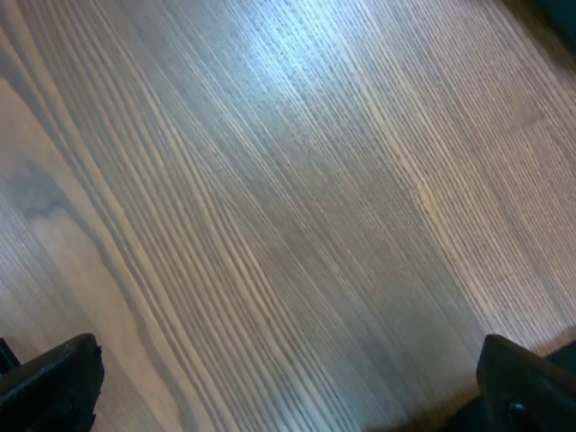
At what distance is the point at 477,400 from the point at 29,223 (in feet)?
1.24

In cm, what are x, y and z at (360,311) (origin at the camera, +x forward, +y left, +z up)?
(29.1, -5.4, -7.1)

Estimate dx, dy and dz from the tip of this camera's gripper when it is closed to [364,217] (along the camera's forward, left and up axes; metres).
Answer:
(0.185, -0.055, 0.033)

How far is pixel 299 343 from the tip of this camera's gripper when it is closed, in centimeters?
21.6

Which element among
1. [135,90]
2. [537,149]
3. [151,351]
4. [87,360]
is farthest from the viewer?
[151,351]

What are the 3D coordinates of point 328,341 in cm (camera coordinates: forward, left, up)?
(29.7, -3.1, -9.6)

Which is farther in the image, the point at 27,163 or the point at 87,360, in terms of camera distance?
the point at 27,163

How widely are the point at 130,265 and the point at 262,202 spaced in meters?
0.12

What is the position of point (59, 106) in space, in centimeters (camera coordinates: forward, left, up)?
(30.2, 17.7, 8.5)

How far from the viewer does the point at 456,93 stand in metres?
0.26

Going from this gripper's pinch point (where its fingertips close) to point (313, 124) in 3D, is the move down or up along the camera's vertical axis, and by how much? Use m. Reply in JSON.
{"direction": "up", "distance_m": 0.099}

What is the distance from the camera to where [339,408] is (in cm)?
30.4

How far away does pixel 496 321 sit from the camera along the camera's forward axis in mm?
277

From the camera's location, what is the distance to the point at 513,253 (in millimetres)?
270

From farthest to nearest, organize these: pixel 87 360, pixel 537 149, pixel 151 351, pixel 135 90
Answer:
pixel 151 351, pixel 135 90, pixel 537 149, pixel 87 360

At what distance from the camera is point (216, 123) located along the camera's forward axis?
28.6cm

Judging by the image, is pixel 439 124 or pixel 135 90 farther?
pixel 135 90

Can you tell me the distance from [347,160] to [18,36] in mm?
269

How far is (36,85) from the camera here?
303 millimetres

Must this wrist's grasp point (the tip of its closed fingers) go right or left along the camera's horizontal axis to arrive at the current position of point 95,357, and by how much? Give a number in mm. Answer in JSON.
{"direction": "left", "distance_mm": 47}

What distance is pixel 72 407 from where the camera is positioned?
84 millimetres

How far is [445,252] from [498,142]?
0.08 m

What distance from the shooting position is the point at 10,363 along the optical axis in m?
0.34

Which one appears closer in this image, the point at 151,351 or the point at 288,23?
the point at 288,23

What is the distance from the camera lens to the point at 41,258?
323 millimetres

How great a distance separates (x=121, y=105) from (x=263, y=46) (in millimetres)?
116

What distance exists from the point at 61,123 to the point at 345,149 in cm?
22.0
